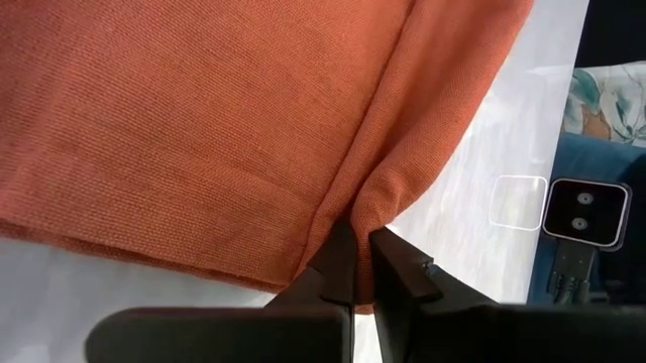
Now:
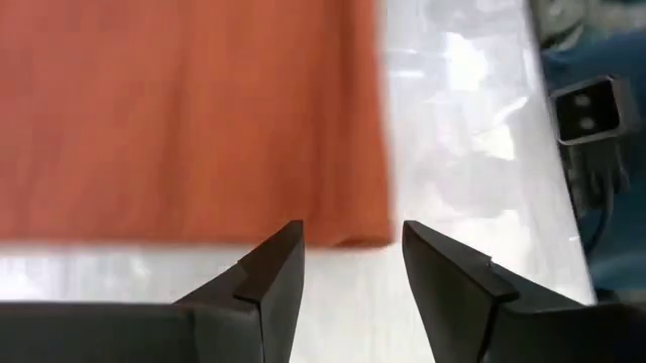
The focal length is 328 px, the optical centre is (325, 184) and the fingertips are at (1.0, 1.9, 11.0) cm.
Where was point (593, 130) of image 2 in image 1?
[581, 234]
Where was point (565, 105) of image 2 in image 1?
[565, 196]
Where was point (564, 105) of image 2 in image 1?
[564, 196]
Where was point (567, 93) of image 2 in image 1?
[573, 183]
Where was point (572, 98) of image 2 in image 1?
[576, 192]
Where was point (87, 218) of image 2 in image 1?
out of view
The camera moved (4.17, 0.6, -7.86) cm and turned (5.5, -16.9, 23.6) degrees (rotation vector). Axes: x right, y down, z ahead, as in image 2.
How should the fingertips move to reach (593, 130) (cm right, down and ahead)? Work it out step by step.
Match in image 1: (581, 234)
Lens distortion: small
With the camera's turn undone = (581, 234) rotated by (-5.5, 16.9, -23.6) degrees = (796, 118)
Shift in x = 796 − 593 = 203 px
Pixels from centre = 796 − 325 = 471 px
Depth = (focal length × move right − pixels from centre × move ahead) / shift = (328 × 4.17 − 471 × (-7.86)) / 203 = (1367.76 − (-3702.06)) / 203 = 5069.82 / 203 = 25.0 cm
Right of the camera ≈ 20.7 cm
Down from the camera ≈ -4.2 cm
Offset = (right, down, depth) − fingertips = (20.7, -4.2, 25.0) − (1.0, 1.9, 11.0) = (19.7, -6.1, 14.0) cm
Between the fingers? no
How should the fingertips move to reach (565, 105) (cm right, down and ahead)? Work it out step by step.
Match in image 1: (565, 196)
Lens distortion: small
With the camera's turn undone = (565, 196) rotated by (-5.5, 16.9, -23.6) degrees = (740, 83)
Shift in x = 740 − 565 = 175 px
Pixels from centre = 740 − 325 = 415 px
Depth = (focal length × move right − pixels from centre × move ahead) / shift = (328 × 4.17 − 415 × (-7.86)) / 175 = (1367.76 − (-3261.9)) / 175 = 4629.66 / 175 = 26.5 cm
Right of the camera ≈ 19.7 cm
Down from the camera ≈ -6.5 cm
Offset = (right, down, depth) − fingertips = (19.7, -6.5, 26.5) − (1.0, 1.9, 11.0) = (18.7, -8.4, 15.5) cm
Between the fingers? no
